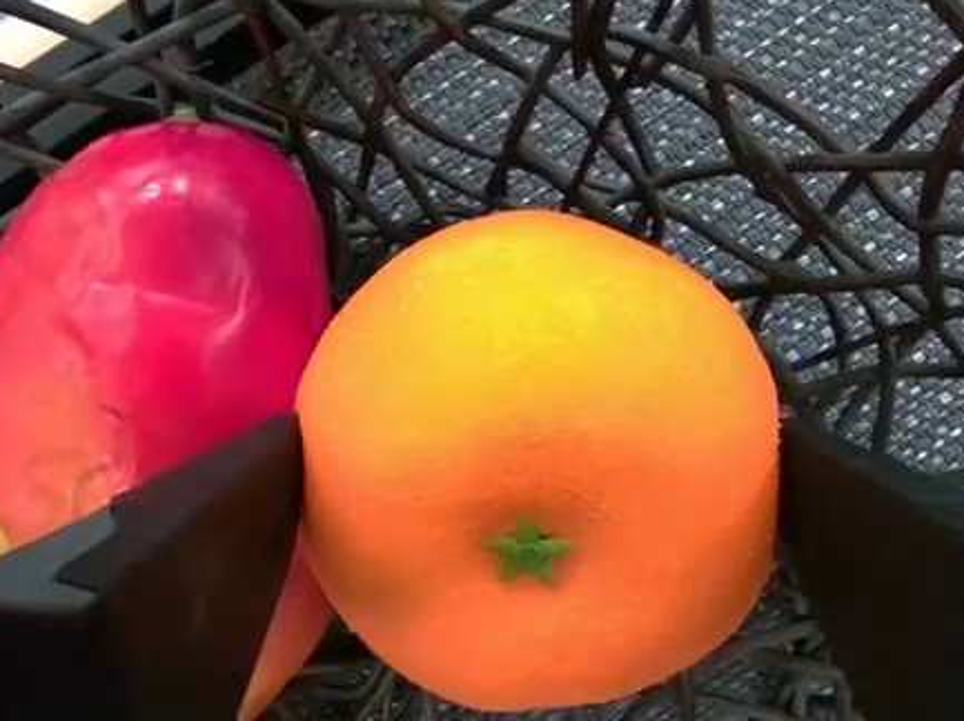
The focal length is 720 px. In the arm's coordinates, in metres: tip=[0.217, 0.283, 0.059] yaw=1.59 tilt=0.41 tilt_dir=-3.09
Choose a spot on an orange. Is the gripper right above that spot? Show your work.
Orange: pixel (537, 455)
Where the gripper would land: (551, 451)
Offset right in the image ≈ -0.003 m
Offset up in the image ≈ 0.002 m
Image right, in the arm's axes = (cos(yaw), sin(yaw)) = (cos(1.59), sin(1.59)) = (-0.019, 1.000)
Image up, in the arm's axes = (-sin(yaw), cos(yaw)) = (-1.000, -0.019)
Move = offset right · image right + offset up · image up = -0.003 · (-0.019, 1.000) + 0.002 · (-1.000, -0.019) = (-0.002, -0.003) m
Target = tip + move = (0.217, 0.283) + (-0.002, -0.003) = (0.215, 0.280) m
Length of the move = √((-0.002)² + (-0.003)²) = 0.004 m
Lined up (within 0.02 m)? 0.004 < 0.02, so yes
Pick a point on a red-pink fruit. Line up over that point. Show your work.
Red-pink fruit: pixel (148, 343)
Where the gripper would land: (551, 451)
Offset right in the image ≈ -0.065 m
Offset up in the image ≈ 0.016 m
Image right, in the arm's axes = (cos(yaw), sin(yaw)) = (cos(1.59), sin(1.59)) = (-0.019, 1.000)
Image up, in the arm's axes = (-sin(yaw), cos(yaw)) = (-1.000, -0.019)
Move = offset right · image right + offset up · image up = -0.065 · (-0.019, 1.000) + 0.016 · (-1.000, -0.019) = (-0.015, -0.065) m
Target = tip + move = (0.217, 0.283) + (-0.015, -0.065) = (0.202, 0.218) m
Length of the move = √((-0.015)² + (-0.065)²) = 0.067 m
Lined up before moving (within 0.02 m)? 0.067 ≥ 0.02, so no
